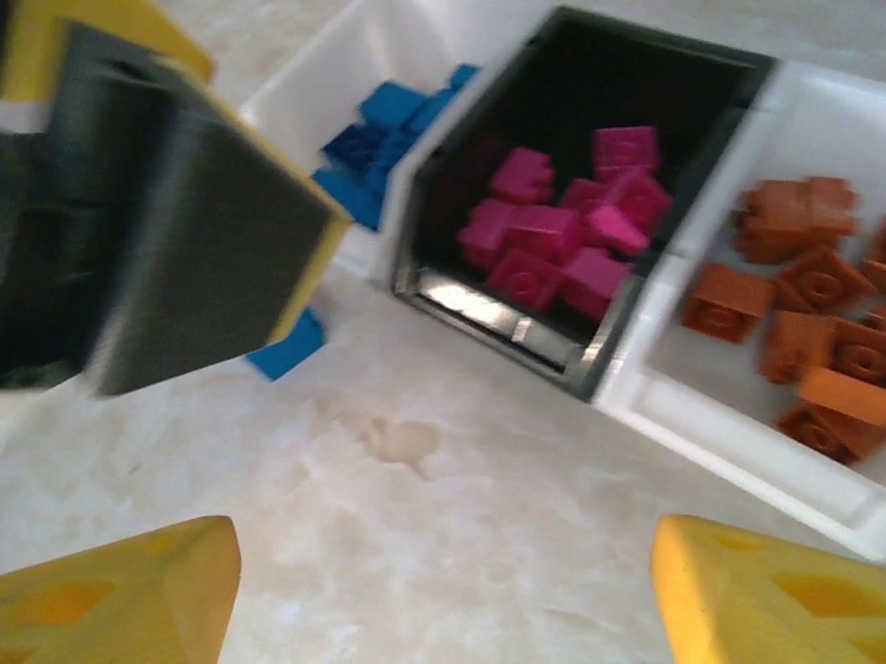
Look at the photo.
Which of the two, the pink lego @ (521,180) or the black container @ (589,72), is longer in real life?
The black container
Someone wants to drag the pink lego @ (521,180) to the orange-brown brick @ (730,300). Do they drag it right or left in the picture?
Right
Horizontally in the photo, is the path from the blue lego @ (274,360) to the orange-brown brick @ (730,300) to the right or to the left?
Right
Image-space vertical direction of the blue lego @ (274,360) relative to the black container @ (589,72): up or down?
Down
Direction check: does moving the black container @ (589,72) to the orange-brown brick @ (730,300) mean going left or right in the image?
Right
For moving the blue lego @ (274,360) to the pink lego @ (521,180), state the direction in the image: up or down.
Up
